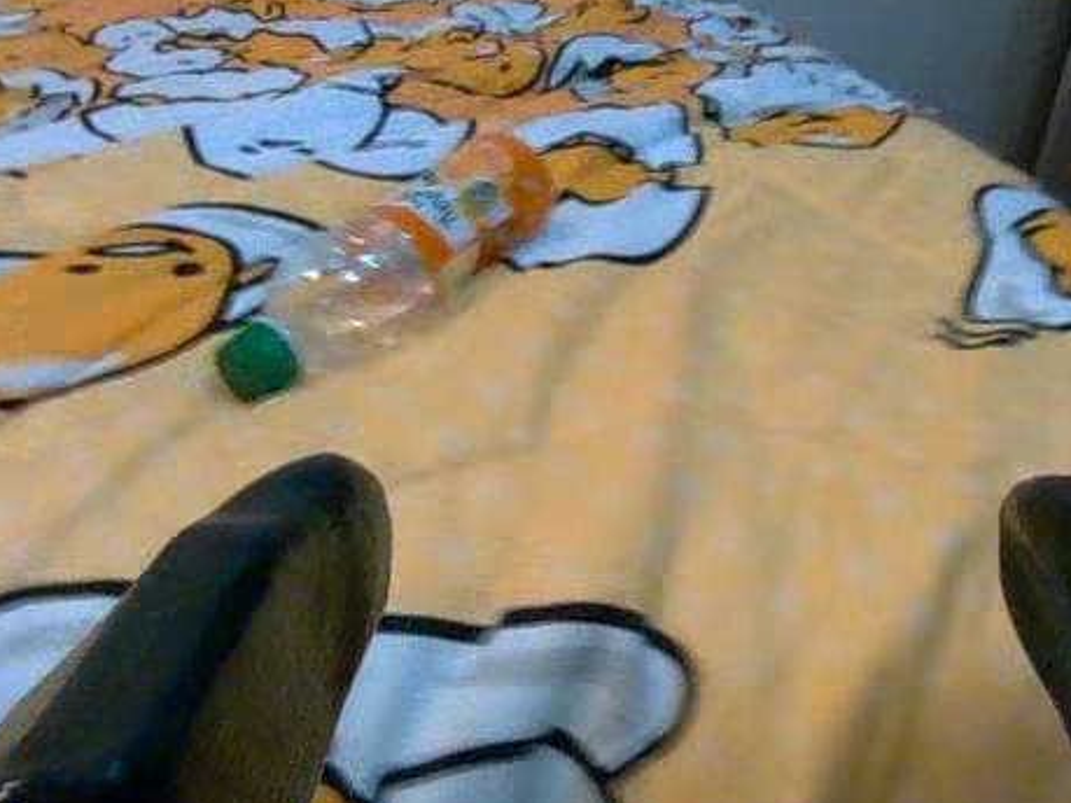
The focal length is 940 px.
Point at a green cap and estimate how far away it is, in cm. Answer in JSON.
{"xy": [255, 360], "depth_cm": 35.5}
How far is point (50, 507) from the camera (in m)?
0.304
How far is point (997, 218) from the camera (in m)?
0.510
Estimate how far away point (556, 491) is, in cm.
32.0
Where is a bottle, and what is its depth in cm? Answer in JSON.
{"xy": [362, 278], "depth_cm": 39.9}
